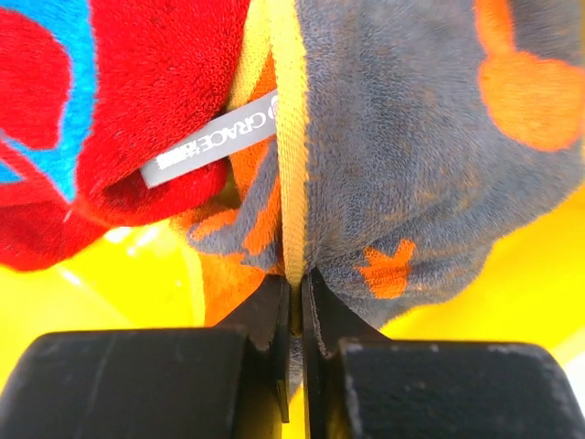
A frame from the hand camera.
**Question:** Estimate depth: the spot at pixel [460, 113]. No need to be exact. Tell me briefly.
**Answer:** Estimated at 11 cm.

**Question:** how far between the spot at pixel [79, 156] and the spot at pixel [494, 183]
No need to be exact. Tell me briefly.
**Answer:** That's roughly 13 cm.

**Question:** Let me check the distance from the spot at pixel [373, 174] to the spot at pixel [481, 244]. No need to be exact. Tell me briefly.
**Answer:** Roughly 6 cm.

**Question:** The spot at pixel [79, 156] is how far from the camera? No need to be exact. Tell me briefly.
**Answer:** Approximately 11 cm.

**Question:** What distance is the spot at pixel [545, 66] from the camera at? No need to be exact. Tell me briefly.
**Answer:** Maybe 12 cm.

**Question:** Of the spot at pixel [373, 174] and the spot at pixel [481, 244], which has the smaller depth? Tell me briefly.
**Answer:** The spot at pixel [373, 174] is the nearer one.

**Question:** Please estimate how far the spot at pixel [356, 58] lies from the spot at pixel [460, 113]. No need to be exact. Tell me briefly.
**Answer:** 4 cm or so.

